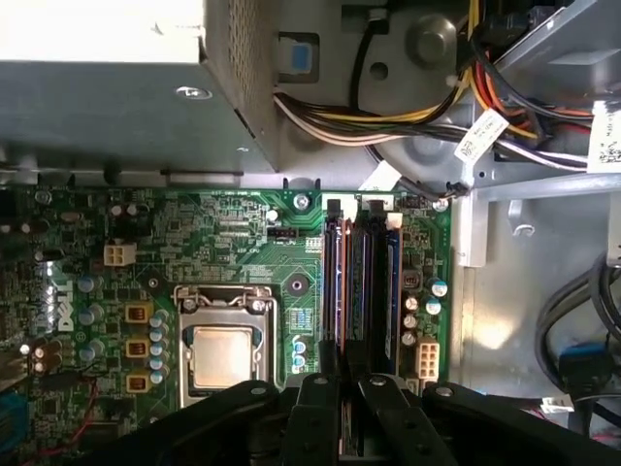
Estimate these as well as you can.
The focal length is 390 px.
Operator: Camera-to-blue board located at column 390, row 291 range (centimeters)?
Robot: 18.1
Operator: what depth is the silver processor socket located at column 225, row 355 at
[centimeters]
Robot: 19.7
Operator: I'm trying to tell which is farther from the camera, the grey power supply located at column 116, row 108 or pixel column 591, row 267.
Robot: pixel column 591, row 267
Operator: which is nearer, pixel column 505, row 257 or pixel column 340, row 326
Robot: pixel column 340, row 326
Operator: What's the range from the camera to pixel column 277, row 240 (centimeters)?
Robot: 19.8
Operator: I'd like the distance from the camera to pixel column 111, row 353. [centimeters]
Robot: 20.0
